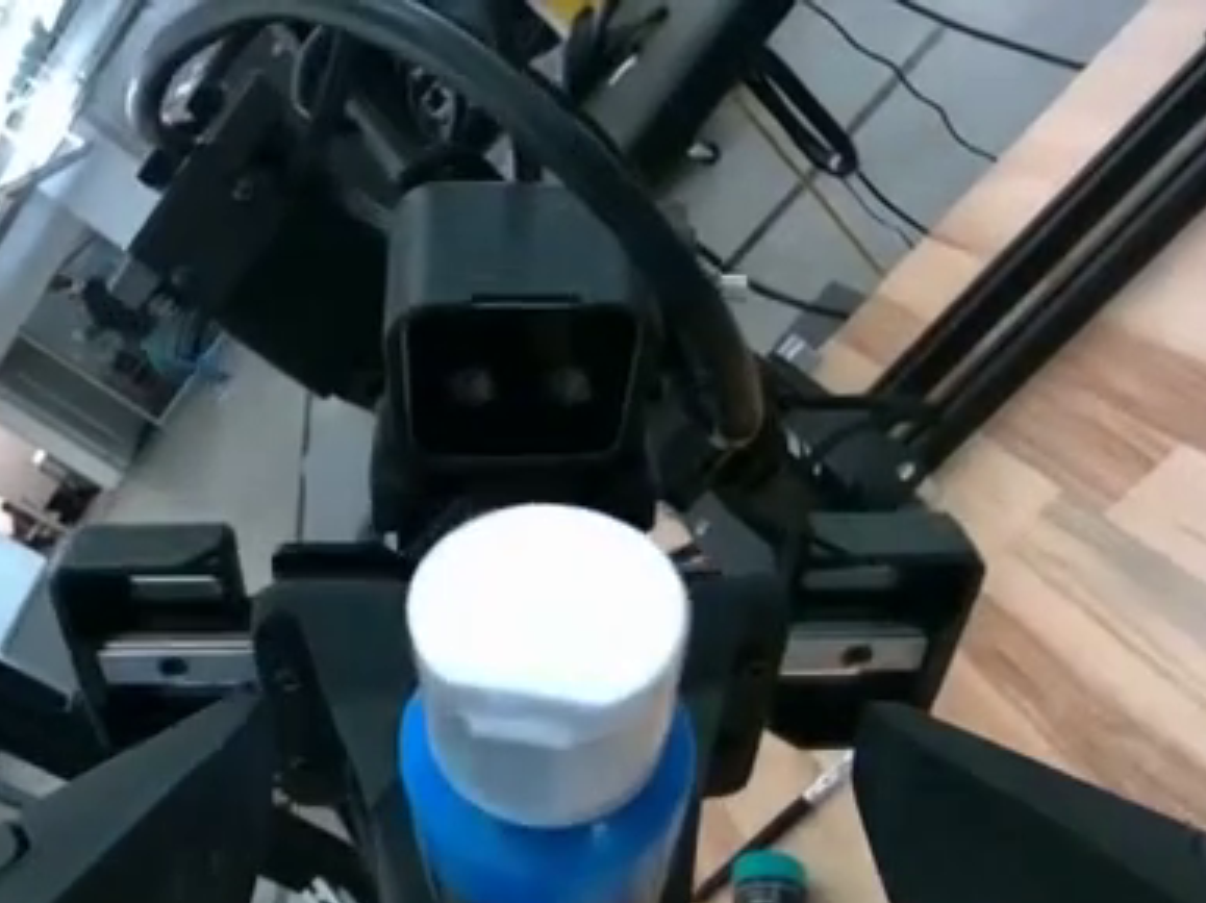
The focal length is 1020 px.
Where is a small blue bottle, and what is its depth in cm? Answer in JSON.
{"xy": [545, 720], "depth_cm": 8.9}
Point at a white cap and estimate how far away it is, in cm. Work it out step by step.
Location: (545, 588)
Opposite edges: (528, 508), (587, 821)
Size in the image = √((587 - 528)² + (821 - 508)²) = 319 px
Physical size ≈ 3.1 cm
Depth = focal length × physical size / size in the image = 1020 × 3.1 / 319 = 9.9 cm
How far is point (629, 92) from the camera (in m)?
0.906
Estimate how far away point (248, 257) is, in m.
0.231
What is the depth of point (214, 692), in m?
0.214
